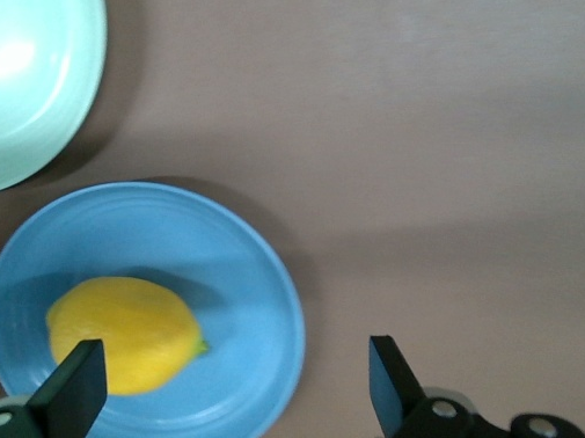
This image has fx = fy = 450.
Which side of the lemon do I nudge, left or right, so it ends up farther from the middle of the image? Right.
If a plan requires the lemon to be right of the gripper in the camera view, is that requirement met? No.
